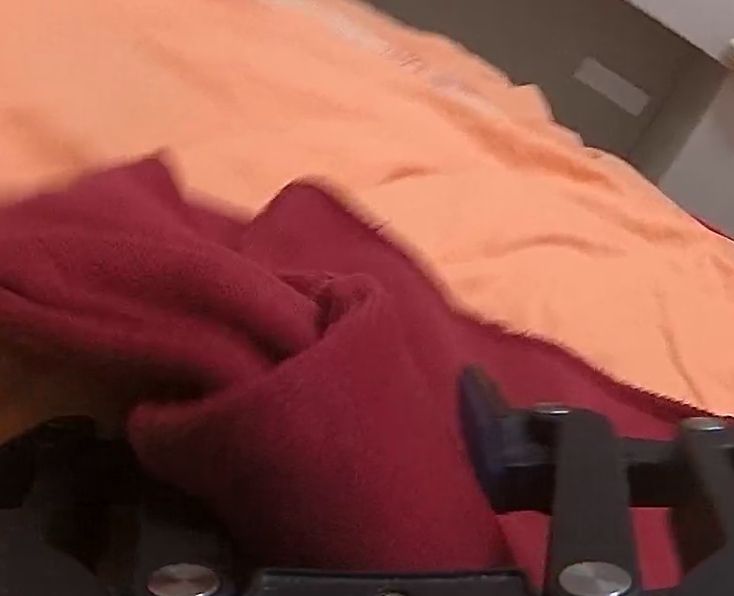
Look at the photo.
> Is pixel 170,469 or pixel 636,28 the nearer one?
Pixel 170,469.
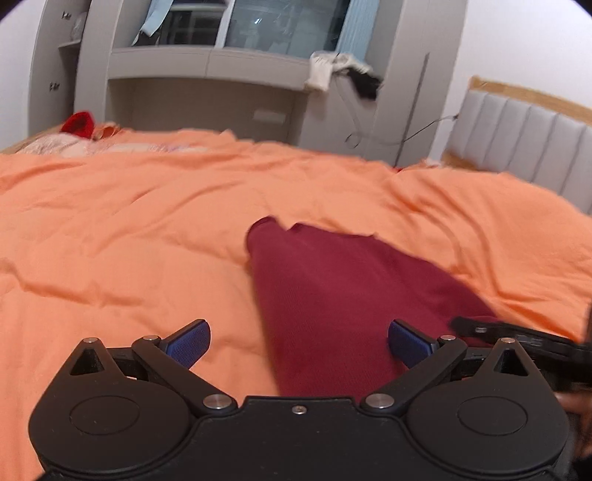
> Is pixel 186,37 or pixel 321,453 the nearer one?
Pixel 321,453.
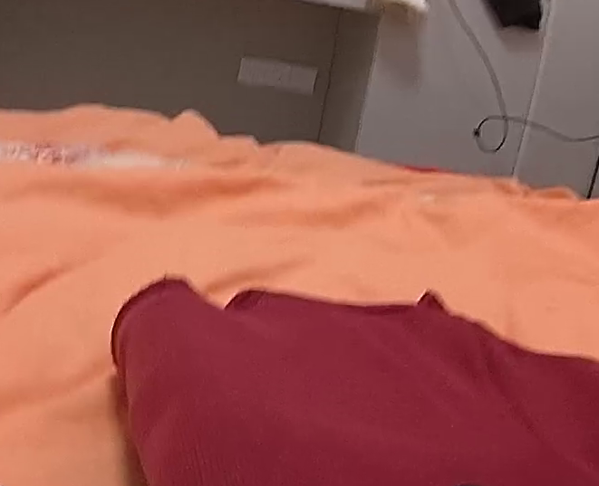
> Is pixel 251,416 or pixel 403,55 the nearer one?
Pixel 251,416.
